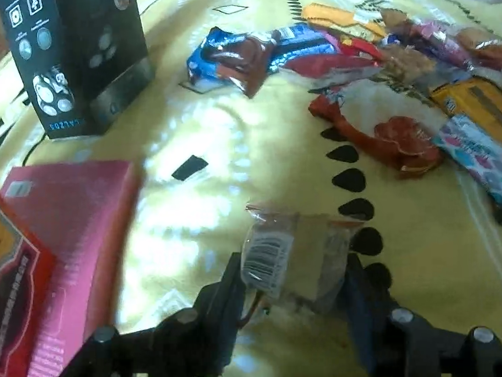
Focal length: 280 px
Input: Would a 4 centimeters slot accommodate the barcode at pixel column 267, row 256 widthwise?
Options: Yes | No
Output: Yes
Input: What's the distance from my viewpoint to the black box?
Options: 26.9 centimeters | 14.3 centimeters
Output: 14.3 centimeters
